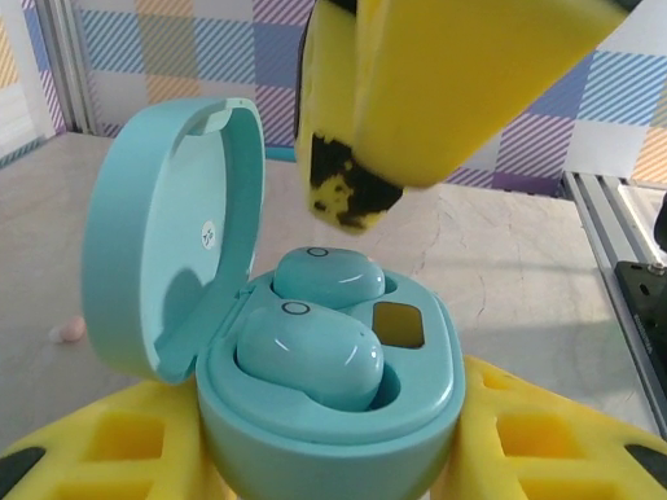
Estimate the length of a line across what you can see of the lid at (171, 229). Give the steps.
Actual size ≈ 3.7 cm
Opposite edges: (147, 376), (193, 99)
Size in pixels = √((193 − 147)² + (376 − 99)²) = 281 px
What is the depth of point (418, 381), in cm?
6.7
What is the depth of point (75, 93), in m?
0.778
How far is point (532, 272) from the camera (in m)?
0.492
